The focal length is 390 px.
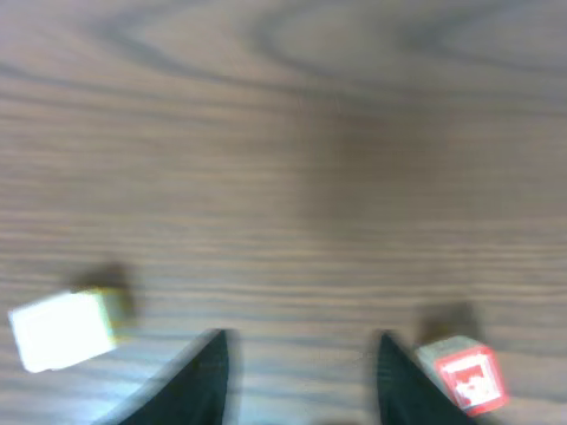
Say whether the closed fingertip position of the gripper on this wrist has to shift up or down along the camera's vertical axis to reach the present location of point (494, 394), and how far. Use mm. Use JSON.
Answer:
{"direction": "down", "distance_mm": 60}

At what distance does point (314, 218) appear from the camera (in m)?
0.232

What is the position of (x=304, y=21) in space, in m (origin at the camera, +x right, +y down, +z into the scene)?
(0.014, -0.124, 0.249)

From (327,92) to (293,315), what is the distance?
0.139 m

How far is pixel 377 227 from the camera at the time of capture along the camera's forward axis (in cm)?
23.1

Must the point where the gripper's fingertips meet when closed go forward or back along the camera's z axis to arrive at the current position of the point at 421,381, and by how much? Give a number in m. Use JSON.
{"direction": "back", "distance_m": 0.030}

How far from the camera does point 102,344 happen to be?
0.192 meters

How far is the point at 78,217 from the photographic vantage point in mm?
230

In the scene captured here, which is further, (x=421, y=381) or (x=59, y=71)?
(x=59, y=71)

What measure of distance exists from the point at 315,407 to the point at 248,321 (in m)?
0.062

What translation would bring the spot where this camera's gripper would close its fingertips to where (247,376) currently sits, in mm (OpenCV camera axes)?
(-23, 59, 124)

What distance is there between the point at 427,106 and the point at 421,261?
0.099 m

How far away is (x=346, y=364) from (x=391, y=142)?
13.7 centimetres

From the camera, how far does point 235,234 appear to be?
23.0cm

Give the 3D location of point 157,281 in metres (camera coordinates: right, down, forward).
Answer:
(-0.073, 0.040, 0.226)

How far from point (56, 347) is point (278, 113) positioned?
0.573ft

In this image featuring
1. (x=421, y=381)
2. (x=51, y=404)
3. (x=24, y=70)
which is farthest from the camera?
(x=24, y=70)

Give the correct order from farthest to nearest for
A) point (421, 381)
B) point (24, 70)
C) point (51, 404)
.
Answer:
point (24, 70) → point (51, 404) → point (421, 381)

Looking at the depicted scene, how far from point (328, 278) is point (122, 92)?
0.170m

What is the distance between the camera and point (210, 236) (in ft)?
0.753

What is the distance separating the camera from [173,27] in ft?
0.810

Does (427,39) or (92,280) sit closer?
(92,280)

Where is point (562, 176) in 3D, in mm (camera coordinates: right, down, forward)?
(179, -23, 237)

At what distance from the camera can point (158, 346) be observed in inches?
8.70

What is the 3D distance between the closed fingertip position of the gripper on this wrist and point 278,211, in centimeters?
14.1

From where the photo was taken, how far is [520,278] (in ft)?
0.749
